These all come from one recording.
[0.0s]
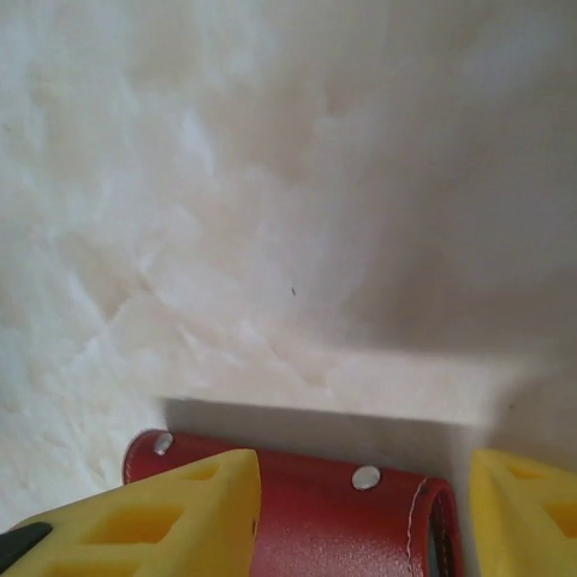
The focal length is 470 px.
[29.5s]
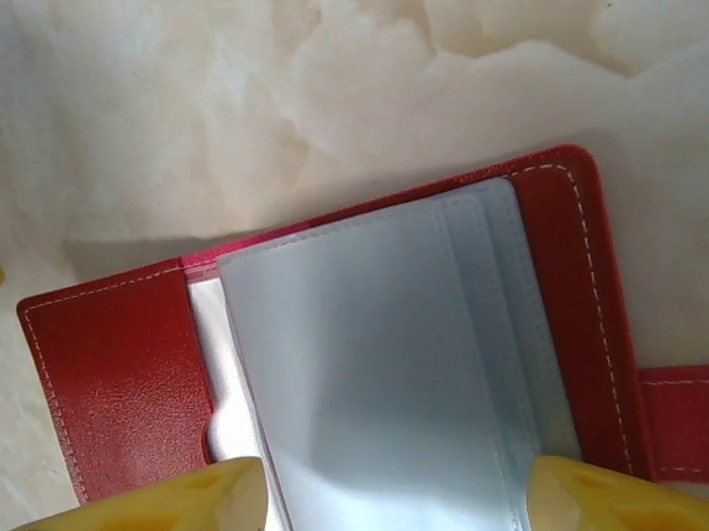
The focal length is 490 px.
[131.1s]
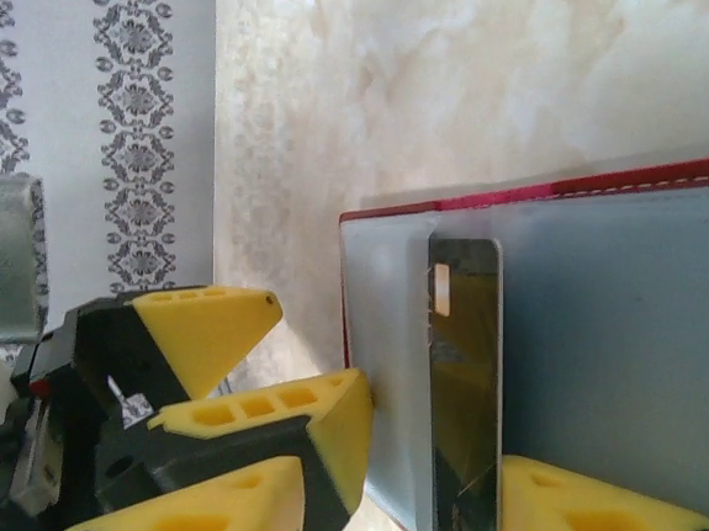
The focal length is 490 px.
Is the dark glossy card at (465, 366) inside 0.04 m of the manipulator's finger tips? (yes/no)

Yes

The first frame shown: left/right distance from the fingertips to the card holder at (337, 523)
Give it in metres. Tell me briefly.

0.006 m to the left.

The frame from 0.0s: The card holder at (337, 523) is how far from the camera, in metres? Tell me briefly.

It's about 0.104 m away.

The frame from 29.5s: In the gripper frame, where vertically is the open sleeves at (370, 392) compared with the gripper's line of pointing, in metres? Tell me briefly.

Shift 0.011 m up to line up.

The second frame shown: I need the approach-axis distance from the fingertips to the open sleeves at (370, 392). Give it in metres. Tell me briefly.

Something like 0.013 m.

